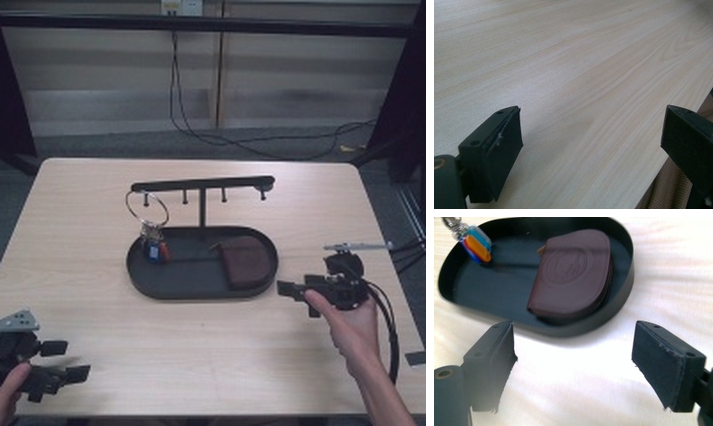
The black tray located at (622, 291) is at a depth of 18 cm.
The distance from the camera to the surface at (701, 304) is 18 cm.
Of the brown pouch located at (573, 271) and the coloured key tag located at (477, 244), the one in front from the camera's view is the brown pouch.
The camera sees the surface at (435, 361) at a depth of 25 cm.
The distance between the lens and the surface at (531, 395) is 19 cm.
